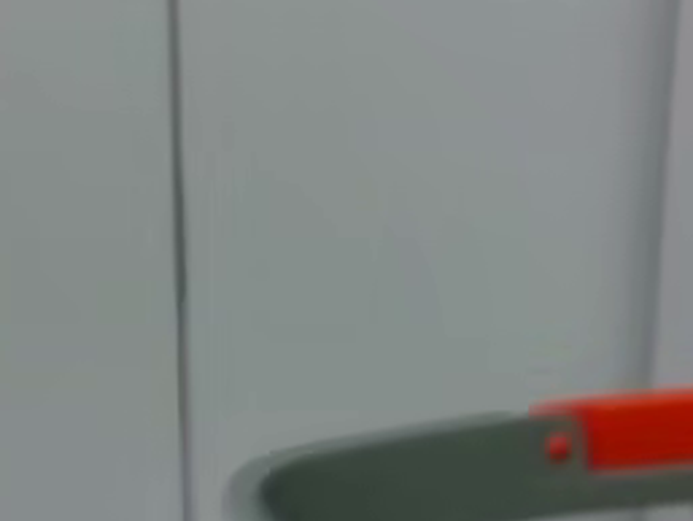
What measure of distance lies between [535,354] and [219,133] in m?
0.21

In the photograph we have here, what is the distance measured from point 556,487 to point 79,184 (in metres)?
0.29

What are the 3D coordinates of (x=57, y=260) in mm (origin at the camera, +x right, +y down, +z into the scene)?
(-132, 0, 741)

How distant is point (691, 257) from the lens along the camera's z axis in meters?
0.81

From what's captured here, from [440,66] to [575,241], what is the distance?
11.8 centimetres

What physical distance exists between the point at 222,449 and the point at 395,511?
29.0 cm

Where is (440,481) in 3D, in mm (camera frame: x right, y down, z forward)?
(30, 70, 521)

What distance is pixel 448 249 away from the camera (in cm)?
80.5

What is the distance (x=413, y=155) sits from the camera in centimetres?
78.4

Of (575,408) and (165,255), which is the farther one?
(165,255)

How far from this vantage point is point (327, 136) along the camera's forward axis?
0.77 m

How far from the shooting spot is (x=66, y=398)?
76.1 centimetres

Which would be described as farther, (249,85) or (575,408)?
(249,85)

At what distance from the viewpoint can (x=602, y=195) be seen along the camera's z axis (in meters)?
0.82

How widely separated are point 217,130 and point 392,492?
27.9 cm

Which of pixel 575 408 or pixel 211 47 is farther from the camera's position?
pixel 211 47

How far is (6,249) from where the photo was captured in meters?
0.73

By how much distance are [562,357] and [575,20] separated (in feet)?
0.56

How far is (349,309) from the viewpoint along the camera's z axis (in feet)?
2.61

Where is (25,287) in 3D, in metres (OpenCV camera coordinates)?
(-0.147, 0.012, 0.739)

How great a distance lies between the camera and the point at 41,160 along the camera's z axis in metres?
0.72
